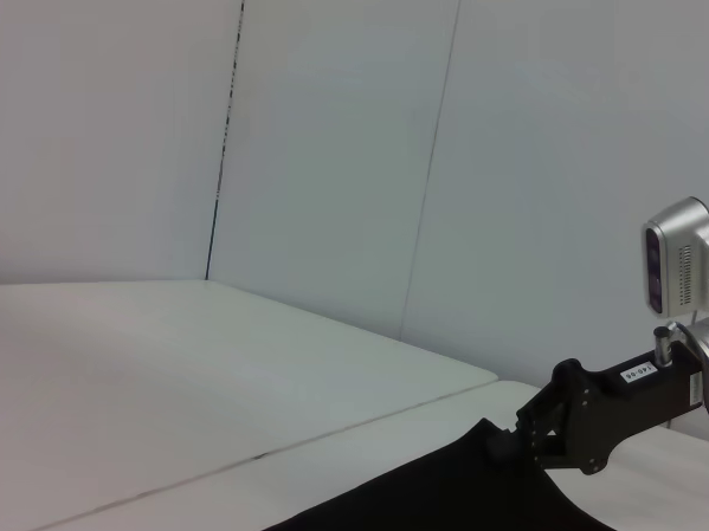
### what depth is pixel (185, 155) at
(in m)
1.117 metres

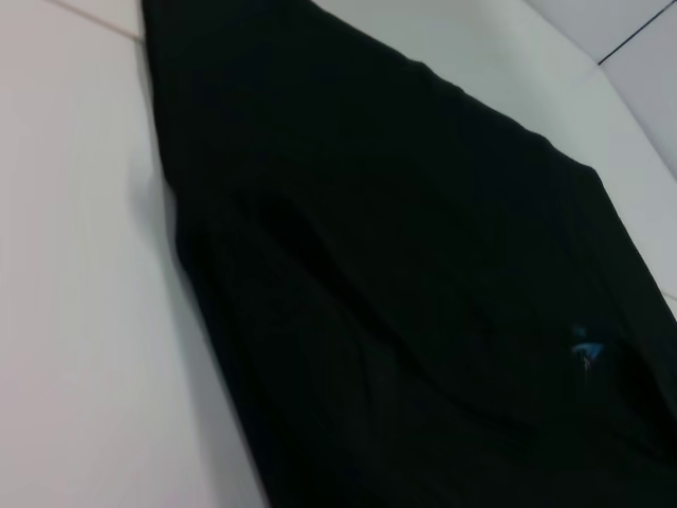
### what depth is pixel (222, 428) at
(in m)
0.211 metres

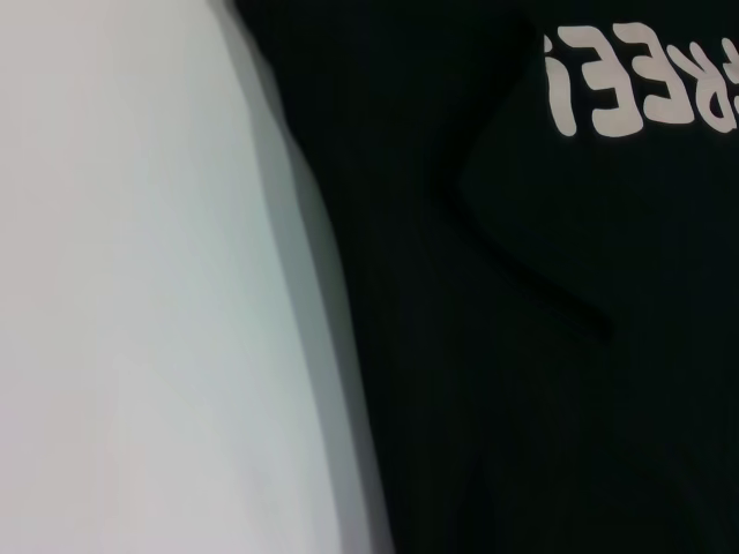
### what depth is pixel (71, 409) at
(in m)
0.161 metres

